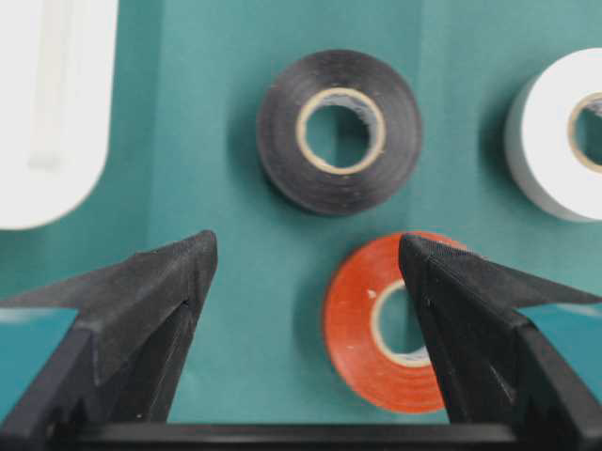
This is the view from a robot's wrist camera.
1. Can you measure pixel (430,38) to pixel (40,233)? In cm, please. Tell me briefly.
Best guess: 19.2 cm.
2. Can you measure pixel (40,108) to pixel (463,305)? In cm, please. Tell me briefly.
Best guess: 20.4 cm.
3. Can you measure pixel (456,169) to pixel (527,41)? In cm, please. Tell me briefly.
Best guess: 7.0 cm.
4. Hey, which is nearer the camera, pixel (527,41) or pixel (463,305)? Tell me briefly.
Pixel (463,305), I think.
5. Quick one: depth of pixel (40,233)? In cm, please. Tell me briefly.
It's about 24.9 cm away.
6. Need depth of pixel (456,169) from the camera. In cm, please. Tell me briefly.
27.1 cm, roughly.
